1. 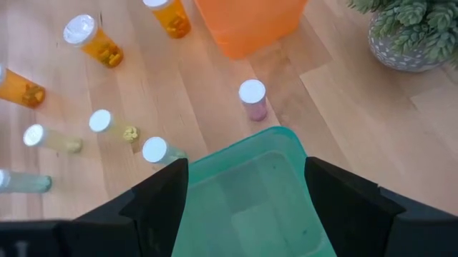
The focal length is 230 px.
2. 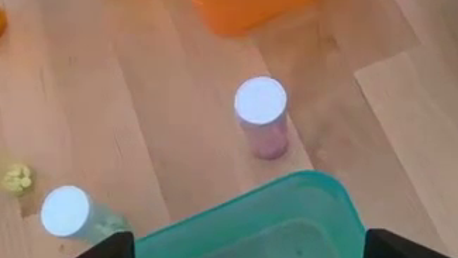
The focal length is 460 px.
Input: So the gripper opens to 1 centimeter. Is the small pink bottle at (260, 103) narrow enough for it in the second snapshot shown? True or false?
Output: False.
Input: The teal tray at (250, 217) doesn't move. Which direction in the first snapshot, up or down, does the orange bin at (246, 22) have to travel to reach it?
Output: Down.
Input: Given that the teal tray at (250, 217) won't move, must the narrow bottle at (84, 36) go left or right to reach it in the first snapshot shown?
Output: Right.
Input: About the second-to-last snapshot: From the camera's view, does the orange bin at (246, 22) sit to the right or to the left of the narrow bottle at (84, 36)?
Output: Right.
